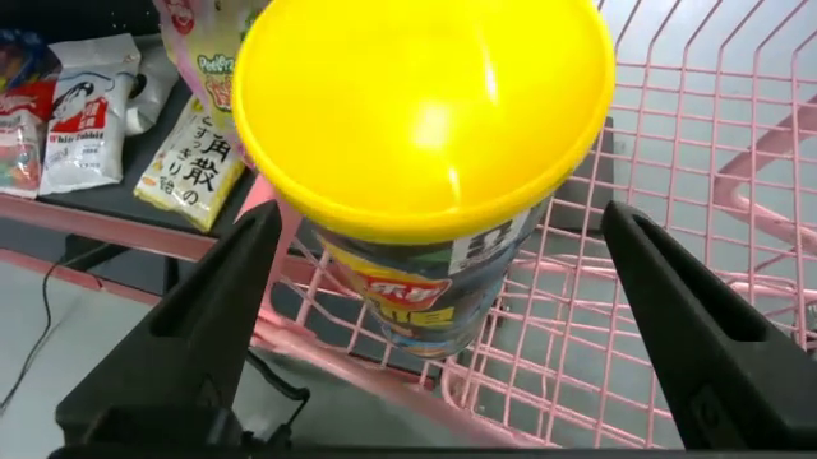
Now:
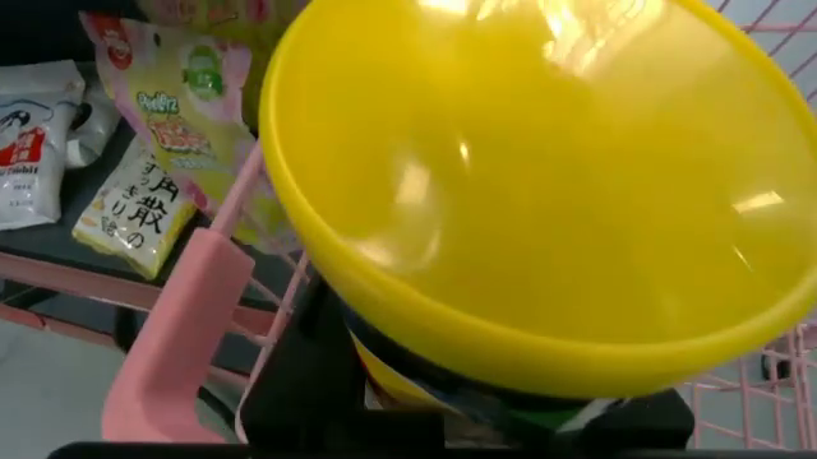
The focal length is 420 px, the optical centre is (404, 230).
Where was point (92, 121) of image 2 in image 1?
[147, 91]
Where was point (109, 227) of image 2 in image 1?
[166, 185]
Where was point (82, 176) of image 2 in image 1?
[139, 142]
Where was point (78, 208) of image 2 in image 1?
[138, 170]
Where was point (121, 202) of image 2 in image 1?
[177, 163]
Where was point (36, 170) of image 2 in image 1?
[101, 135]
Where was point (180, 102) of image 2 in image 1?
[237, 62]
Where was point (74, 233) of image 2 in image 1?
[136, 192]
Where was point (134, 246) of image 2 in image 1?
[189, 203]
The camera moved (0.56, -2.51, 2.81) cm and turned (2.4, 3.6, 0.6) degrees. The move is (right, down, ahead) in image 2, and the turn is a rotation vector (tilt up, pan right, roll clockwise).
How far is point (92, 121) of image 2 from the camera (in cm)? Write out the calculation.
Match in image 1: (147, 91)
Lens distortion: small
Without the rotation = (147, 91) rotated by (-2.4, -3.6, -0.6) degrees = (112, 108)
Disparity in x = 112 - 92 = 20 px
Pixels from centre = 112 - 404 = -292 px
Depth = (focal length * move right - pixels from centre * move ahead) / disparity = (420 * 0.56 - (-292) * 2.81) / 20 = (235.2 - (-820.52)) / 20 = 1055.72 / 20 = 52.8 cm
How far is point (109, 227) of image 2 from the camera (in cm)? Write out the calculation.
Match in image 1: (166, 185)
Lens distortion: small
Without the rotation = (166, 185) rotated by (-2.4, -3.6, -0.6) degrees = (130, 204)
Disparity in y = 204 - 227 = -23 px
Pixels from centre = 204 - 230 = -26 px
Depth = (focal length * move down - pixels from centre * move ahead) / disparity = (420 * (-2.51) - (-26) * 2.81) / (-23) = (-1054.2 - (-73.06)) / (-23) = -981.14 / (-23) = 42.7 cm
